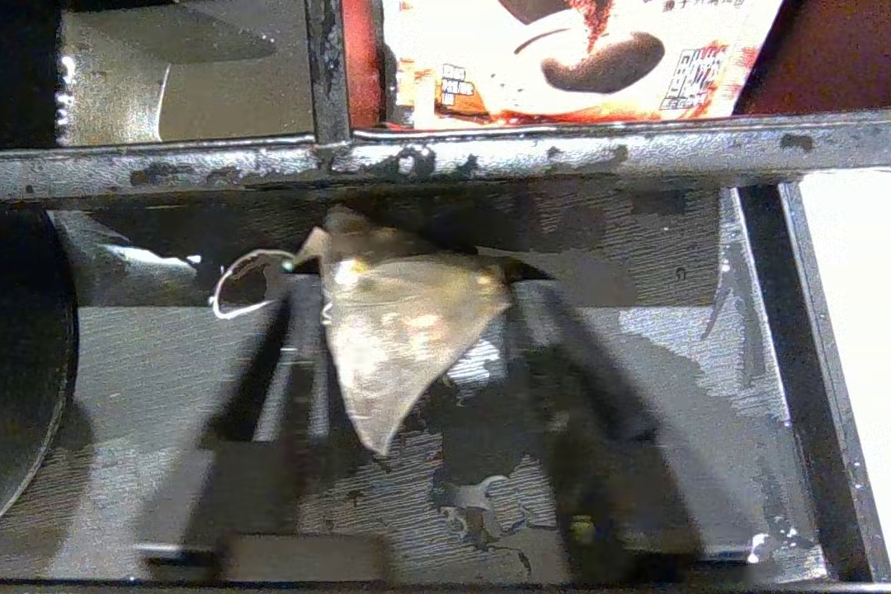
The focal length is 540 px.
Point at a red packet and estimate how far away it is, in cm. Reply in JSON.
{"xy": [568, 57], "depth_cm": 9.8}
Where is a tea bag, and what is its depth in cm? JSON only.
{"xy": [405, 330], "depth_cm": 10.8}
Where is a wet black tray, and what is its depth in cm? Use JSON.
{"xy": [667, 370], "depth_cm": 13.1}
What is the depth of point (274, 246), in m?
0.136
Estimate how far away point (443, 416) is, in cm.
13.5
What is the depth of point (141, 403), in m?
0.140
